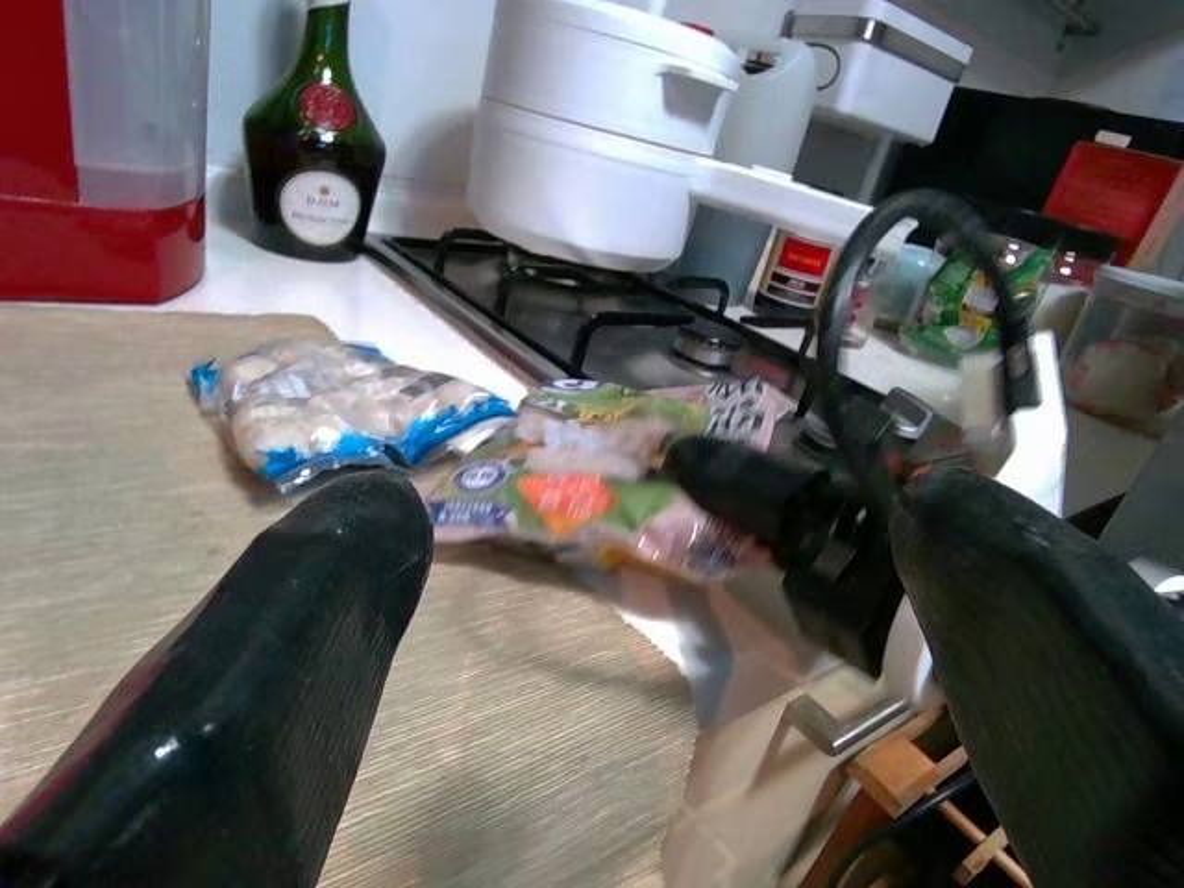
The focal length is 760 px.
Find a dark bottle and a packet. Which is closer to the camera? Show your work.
Dark bottle: pixel (315, 143), depth ≈ 52.4 cm
Packet: pixel (309, 407), depth ≈ 29.8 cm
Depths: 29.8 < 52.4
Closer to the camera: packet
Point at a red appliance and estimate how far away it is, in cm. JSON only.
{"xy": [104, 115], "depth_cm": 36.9}
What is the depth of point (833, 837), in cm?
50.1
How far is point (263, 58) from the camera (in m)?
0.570
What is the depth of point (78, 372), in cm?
32.3
